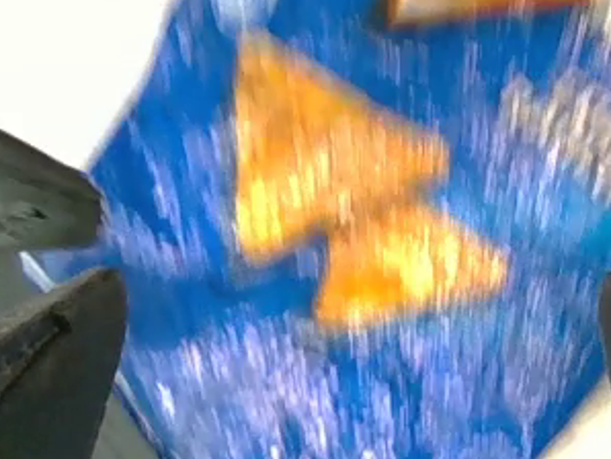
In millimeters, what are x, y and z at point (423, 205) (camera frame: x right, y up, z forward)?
(32, 6, 217)

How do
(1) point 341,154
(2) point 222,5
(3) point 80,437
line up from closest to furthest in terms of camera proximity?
(3) point 80,437 < (1) point 341,154 < (2) point 222,5

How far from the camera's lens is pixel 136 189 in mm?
286

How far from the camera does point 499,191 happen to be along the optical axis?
0.663 ft

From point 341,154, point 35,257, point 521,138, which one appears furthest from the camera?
point 35,257

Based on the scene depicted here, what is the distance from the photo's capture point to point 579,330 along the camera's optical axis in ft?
0.658

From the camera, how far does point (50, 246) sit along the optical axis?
0.122 metres

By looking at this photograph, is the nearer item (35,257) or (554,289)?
(554,289)

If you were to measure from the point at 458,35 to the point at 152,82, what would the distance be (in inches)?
4.69

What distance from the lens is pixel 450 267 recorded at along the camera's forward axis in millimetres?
216

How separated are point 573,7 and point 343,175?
3.18 inches

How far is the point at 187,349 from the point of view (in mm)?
279

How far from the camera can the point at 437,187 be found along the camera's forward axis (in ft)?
0.697

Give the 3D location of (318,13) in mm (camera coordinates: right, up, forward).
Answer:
(4, 63, 231)

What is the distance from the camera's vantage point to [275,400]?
0.855 ft

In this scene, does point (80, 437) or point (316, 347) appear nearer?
point (80, 437)

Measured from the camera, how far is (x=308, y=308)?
0.248m

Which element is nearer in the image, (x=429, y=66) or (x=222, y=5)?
(x=429, y=66)

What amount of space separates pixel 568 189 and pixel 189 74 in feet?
0.439

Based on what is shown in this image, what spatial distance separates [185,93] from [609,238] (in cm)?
14.6

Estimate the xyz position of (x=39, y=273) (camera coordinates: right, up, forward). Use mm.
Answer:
(-104, -17, 330)

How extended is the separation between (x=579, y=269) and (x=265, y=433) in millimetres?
119
